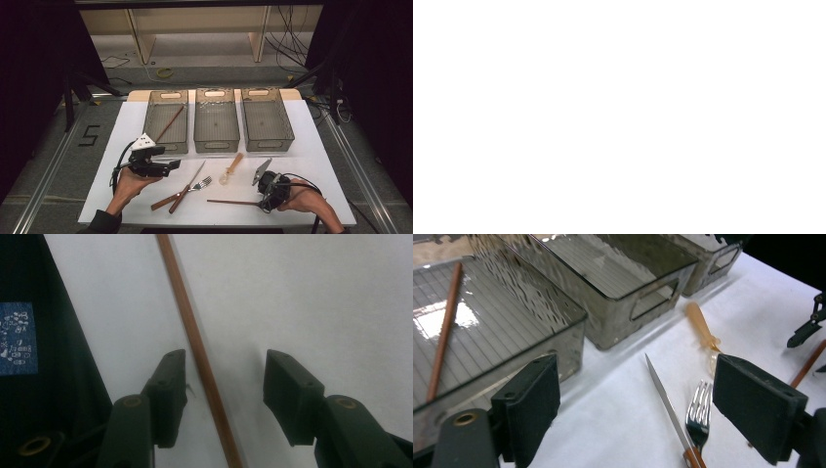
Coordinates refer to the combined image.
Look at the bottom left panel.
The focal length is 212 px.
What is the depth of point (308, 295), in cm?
11.5
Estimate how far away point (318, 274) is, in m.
0.114
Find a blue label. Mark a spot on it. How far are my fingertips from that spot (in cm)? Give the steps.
Where the fingertips would meet: pixel (222, 367), depth ≈ 11.2 cm
Blue label: pixel (16, 338), depth ≈ 14.3 cm
Forward = object depth - fingertip depth = 14.3 - 11.2 = 3.1 cm
Right of the fingertips ≈ -13.7 cm
Down from the fingertips ≈ -1.7 cm
Total distance = √(forward² + right² + down²) = √(3.1² + (-13.7)² + (-1.7)²) = 14.1 cm
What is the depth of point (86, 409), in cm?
17.9
